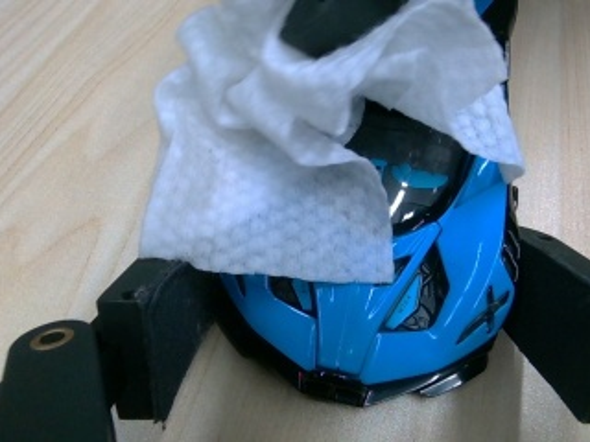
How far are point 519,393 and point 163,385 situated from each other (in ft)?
0.261

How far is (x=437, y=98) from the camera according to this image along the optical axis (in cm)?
6.7

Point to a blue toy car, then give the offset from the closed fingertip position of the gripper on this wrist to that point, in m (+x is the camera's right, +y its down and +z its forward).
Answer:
(388, 304), offset (0.002, 0.008, -0.039)

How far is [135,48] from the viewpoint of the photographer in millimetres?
155

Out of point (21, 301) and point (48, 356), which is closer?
point (48, 356)

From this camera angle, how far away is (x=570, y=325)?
0.065 meters

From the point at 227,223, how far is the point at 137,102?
0.090 m

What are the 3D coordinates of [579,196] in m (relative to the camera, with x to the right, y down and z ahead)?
(0.086, -0.008, 0.115)

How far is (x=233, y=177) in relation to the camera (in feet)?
0.247

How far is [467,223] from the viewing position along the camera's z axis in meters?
0.078

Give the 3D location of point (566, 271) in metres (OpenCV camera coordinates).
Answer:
(0.047, 0.009, 0.066)

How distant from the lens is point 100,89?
0.477 feet

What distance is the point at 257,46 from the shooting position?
0.072m

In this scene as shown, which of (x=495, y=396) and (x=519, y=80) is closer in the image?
(x=495, y=396)

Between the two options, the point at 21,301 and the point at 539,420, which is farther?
the point at 21,301

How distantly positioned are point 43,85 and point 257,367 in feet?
0.416

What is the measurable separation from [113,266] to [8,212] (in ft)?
0.130

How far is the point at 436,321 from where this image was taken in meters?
0.073
